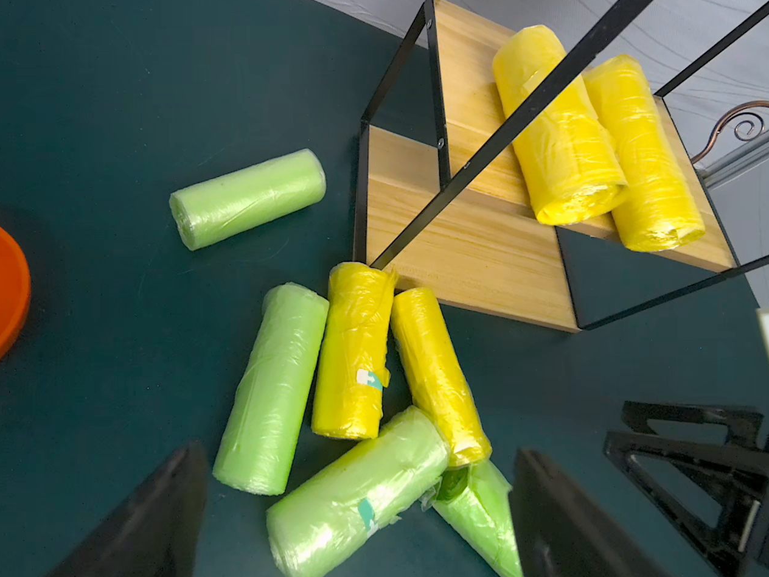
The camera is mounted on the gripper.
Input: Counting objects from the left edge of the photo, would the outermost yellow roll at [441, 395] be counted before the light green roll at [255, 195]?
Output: no
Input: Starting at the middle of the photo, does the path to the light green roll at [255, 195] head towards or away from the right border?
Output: away from
